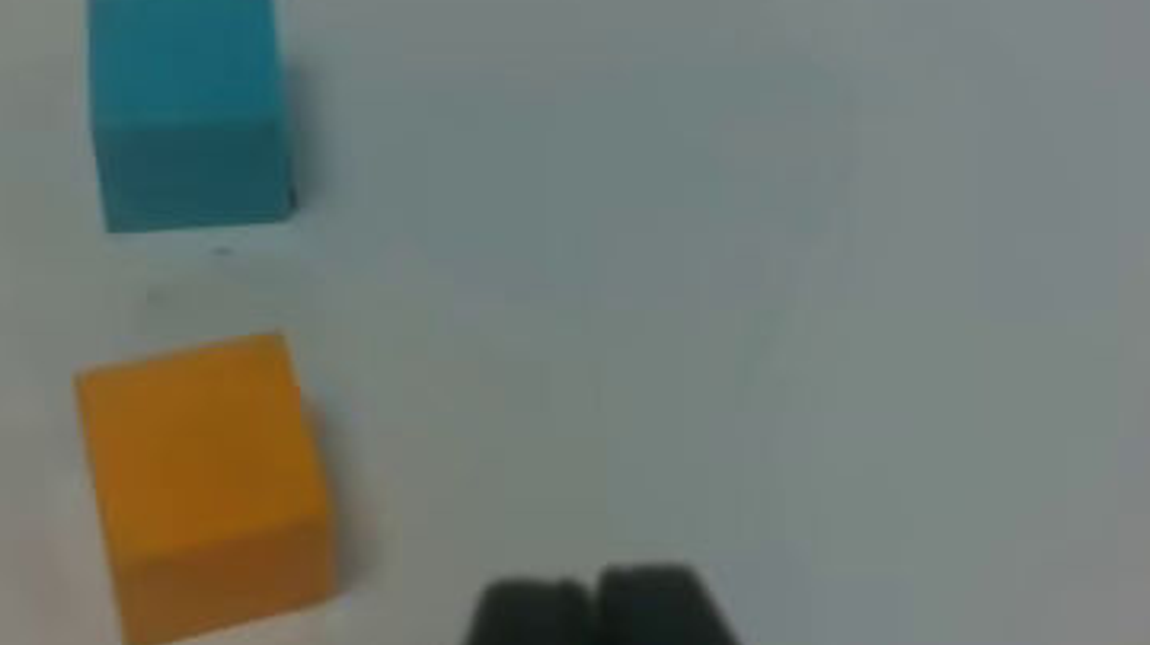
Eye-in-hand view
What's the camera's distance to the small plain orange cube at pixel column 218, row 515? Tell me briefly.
It's about 0.351 m away.
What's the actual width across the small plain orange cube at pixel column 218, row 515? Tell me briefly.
I'd say 0.040 m.
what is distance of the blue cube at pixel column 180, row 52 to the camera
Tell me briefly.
About 0.420 m from the camera.
